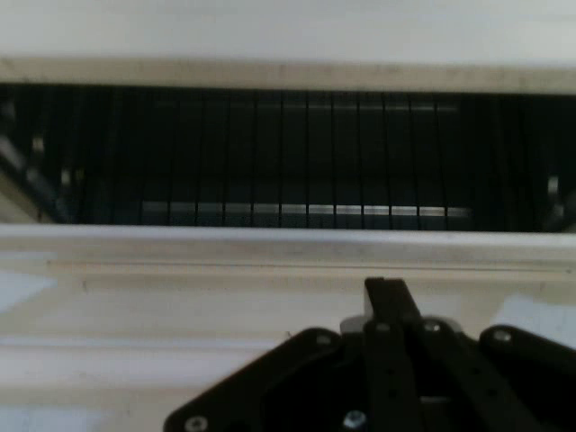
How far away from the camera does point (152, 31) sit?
193 mm

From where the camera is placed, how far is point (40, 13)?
19.4 cm

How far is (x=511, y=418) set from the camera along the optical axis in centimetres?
9.5

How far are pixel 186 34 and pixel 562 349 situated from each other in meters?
0.152

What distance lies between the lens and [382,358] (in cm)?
11.6

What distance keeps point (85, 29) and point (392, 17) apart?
109mm

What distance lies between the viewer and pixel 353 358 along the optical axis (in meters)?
0.130

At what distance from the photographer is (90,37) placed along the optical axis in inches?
7.60

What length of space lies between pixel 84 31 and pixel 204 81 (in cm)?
4.5

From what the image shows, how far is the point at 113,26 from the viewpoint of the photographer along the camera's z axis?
0.194 metres

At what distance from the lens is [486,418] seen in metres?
0.095

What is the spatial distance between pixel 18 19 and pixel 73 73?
0.025 metres

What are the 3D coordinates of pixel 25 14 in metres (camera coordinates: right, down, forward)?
(-0.093, -0.071, 0.194)

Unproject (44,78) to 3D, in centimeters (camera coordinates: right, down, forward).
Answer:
(-9.2, -5.2, 20.7)

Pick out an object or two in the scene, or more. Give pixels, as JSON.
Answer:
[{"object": "dark rack", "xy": [296, 211]}]
